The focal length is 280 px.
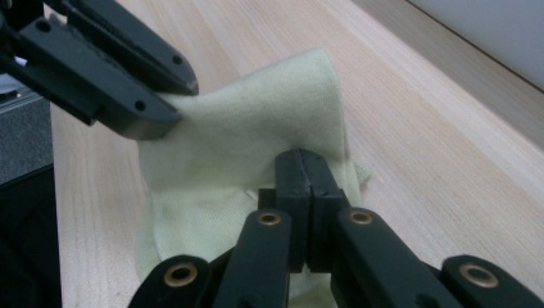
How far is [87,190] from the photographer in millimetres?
134

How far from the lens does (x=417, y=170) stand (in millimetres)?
129

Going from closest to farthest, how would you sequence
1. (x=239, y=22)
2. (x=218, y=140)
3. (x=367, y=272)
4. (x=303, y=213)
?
(x=367, y=272), (x=303, y=213), (x=218, y=140), (x=239, y=22)

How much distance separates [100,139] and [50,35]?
94 mm

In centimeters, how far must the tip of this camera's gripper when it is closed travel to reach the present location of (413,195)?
5.6

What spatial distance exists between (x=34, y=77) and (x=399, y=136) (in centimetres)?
14.2

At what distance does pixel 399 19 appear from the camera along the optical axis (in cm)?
18.8

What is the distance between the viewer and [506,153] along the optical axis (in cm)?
13.0

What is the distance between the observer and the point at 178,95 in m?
0.082

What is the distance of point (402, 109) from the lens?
14.8cm

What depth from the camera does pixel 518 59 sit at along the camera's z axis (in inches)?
5.80

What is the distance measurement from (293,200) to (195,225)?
4.9cm

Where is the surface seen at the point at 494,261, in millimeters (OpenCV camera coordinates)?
(86, 41, 107)

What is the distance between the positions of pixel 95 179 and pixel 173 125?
0.085 metres

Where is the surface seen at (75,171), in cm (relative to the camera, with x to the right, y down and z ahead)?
(-9.9, 0.9, 14.0)

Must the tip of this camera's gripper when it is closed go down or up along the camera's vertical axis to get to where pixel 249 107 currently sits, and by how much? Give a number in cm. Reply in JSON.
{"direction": "up", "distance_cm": 1.9}

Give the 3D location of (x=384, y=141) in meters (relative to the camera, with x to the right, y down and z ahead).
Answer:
(0.056, -0.006, 0.138)

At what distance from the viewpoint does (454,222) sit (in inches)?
4.54

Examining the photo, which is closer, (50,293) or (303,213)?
(303,213)

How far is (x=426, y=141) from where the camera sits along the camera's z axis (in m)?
0.137

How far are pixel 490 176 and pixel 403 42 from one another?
0.096 metres

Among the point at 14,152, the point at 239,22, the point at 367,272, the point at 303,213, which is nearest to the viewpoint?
the point at 367,272

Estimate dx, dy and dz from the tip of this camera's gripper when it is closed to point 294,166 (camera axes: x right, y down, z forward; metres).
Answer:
(-0.002, -0.003, -0.028)

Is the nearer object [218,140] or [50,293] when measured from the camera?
[218,140]

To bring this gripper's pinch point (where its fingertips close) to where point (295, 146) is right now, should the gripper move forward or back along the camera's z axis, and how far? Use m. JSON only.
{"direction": "back", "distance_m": 0.023}

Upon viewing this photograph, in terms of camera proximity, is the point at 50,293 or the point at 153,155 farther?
the point at 50,293

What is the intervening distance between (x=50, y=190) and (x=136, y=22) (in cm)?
25.9
